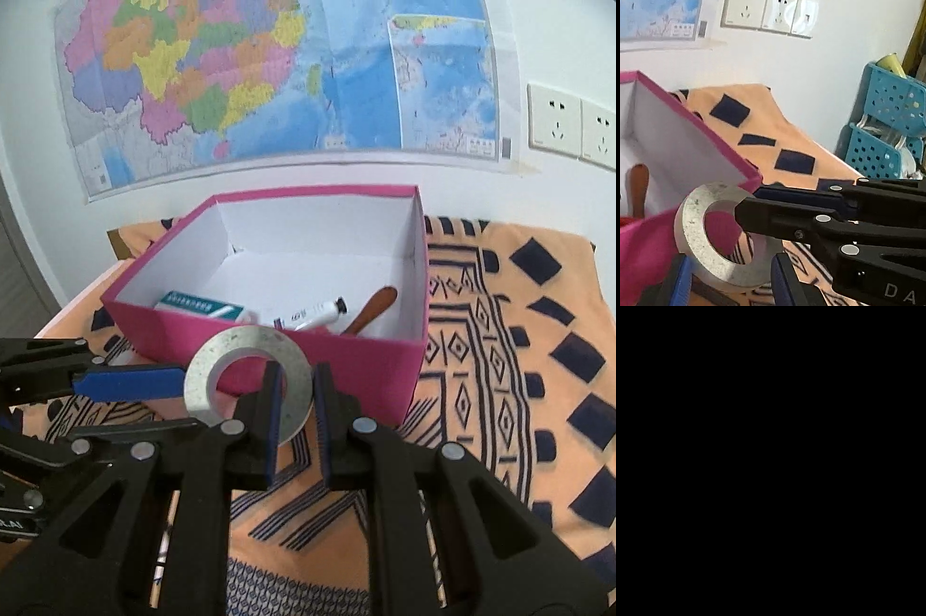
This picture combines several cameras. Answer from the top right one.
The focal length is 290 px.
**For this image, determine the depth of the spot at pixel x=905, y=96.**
Depth: 79.7 centimeters.

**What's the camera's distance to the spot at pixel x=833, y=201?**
Looks like 15.1 centimeters.

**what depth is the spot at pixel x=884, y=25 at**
About 81.3 centimeters.

